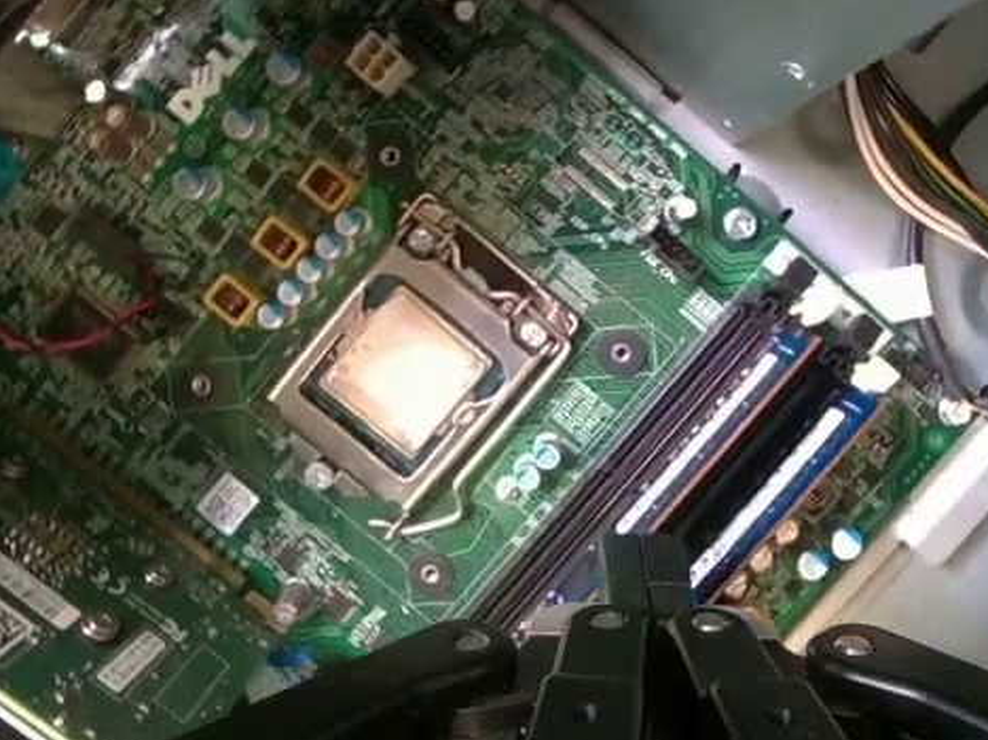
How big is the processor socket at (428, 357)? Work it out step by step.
Physical size ≈ 6.7 cm
Opposite edges: (340, 468), (508, 258)
Size in pixels = √((508 − 340)² + (468 − 258)²) = 269 px
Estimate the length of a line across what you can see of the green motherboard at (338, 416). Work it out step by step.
Physical size ≈ 16.0 cm
Opposite edges: (24, 146), (510, 563)
Size in pixels = √((510 − 24)² + (563 − 146)²) = 640 px
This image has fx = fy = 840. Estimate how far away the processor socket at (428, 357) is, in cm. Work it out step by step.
Distance from the camera = focal length × physical size ÷ size in pixels = 840 × 6.7 ÷ 269 = 20.9 cm
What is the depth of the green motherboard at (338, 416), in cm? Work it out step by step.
Distance from the camera = focal length × physical size ÷ size in pixels = 840 × 16.0 ÷ 640 = 21.0 cm
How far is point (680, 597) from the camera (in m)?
0.130
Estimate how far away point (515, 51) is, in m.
0.204
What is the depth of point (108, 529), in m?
0.191
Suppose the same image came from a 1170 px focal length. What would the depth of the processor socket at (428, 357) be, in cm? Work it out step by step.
Distance from the camera = focal length × physical size ÷ size in pixels = 1170 × 6.7 ÷ 269 = 29.1 cm
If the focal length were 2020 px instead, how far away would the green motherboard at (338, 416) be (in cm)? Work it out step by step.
Distance from the camera = focal length × physical size ÷ size in pixels = 2020 × 16.0 ÷ 640 = 50.5 cm
